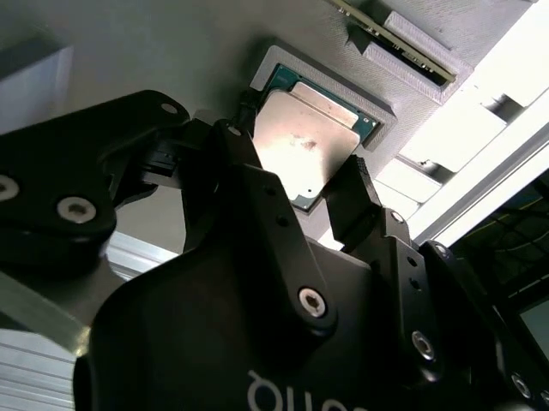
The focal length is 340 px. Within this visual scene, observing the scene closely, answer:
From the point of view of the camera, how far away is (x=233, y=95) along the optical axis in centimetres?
14.2

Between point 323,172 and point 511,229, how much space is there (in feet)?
4.64

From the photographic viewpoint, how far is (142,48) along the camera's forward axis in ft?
0.43

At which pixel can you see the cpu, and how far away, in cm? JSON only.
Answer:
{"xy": [309, 141], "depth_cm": 13.8}

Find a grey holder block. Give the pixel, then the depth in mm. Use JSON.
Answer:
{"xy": [324, 80], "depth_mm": 126}

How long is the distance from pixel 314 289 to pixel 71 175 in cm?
5.6

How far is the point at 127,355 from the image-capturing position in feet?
0.18

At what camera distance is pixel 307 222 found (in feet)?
0.60

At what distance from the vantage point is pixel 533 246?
4.300ft

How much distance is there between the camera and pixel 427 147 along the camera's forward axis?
6.42 inches

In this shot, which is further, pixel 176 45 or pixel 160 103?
pixel 176 45

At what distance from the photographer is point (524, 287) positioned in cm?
137.8

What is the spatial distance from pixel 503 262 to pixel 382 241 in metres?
1.57

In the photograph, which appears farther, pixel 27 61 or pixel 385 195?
pixel 385 195

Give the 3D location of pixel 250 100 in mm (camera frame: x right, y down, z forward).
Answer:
(-9, -41, 134)

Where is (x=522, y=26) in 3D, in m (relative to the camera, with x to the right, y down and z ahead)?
(0.096, -0.068, 0.129)

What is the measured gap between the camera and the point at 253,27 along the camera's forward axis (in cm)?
12.5

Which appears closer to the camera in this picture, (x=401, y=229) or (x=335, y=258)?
(x=335, y=258)

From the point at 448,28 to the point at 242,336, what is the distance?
0.418 ft
